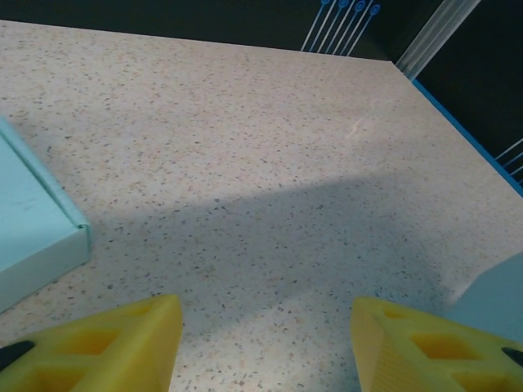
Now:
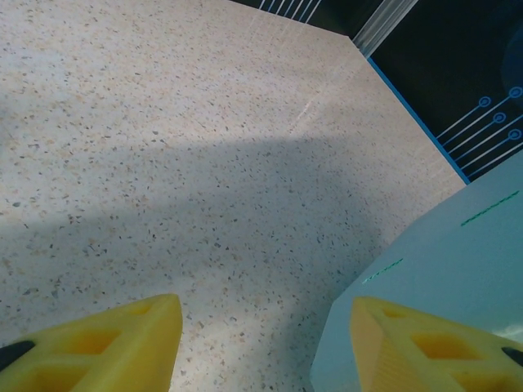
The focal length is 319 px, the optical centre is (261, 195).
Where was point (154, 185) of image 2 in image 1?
[219, 254]
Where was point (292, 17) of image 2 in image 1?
[334, 53]
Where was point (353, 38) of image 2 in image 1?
[396, 62]
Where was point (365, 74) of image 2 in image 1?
[412, 100]
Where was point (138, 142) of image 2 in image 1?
[203, 212]
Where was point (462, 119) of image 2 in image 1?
out of view
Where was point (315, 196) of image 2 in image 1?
[370, 245]
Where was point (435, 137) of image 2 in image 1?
[495, 158]
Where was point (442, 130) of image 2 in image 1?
[502, 150]
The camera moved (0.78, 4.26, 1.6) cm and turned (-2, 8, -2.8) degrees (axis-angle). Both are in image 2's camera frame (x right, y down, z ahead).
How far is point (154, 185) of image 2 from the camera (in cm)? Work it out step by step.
Match in image 1: (219, 254)
Lens distortion: small
With the camera's turn undone = (219, 254) rotated by (2, -8, 2.8) degrees = (170, 241)
Disparity in y = 241 - 185 = 56 px
Pixels from centre = 241 - 195 = 46 px
Depth = (focal length * move down - pixels from centre * move ahead) / disparity = (319 * 4.26 - 46 * 1.6) / 56 = (1358.94 - 73.6) / 56 = 1285.34 / 56 = 23.0 cm
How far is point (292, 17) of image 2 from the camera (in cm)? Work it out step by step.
Match in image 1: (334, 53)
Lens distortion: small
With the camera's turn undone = (334, 53) rotated by (2, -8, 2.8) degrees = (296, 46)
Disparity in y = 46 - 17 = 29 px
Pixels from centre = 46 - 195 = -149 px
Depth = (focal length * move down - pixels from centre * move ahead) / disparity = (319 * 4.26 - (-149) * 1.6) / 29 = (1358.94 - (-238.4)) / 29 = 1597.34 / 29 = 55.1 cm
